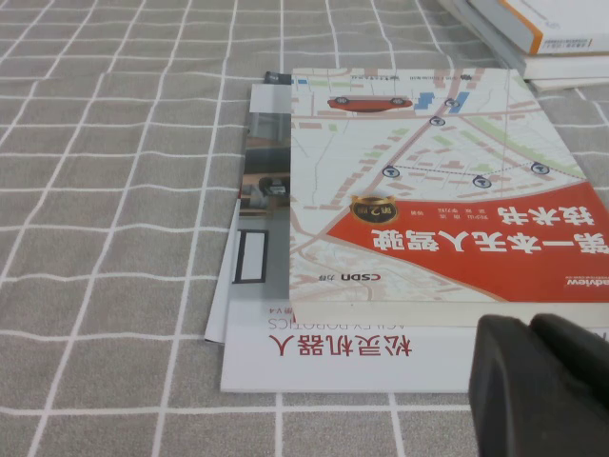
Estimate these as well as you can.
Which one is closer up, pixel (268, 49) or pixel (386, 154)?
Pixel (386, 154)
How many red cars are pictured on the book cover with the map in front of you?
There is one red car pictured on the cover.
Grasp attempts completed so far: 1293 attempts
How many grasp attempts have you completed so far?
1293 attempts
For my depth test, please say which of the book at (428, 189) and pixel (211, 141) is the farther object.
Pixel (211, 141)
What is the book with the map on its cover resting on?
The book with the map is resting on a flat printed booklet or brochure.
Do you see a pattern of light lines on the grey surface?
Yes, a light grid pattern.
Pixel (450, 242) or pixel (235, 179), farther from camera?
Pixel (235, 179)
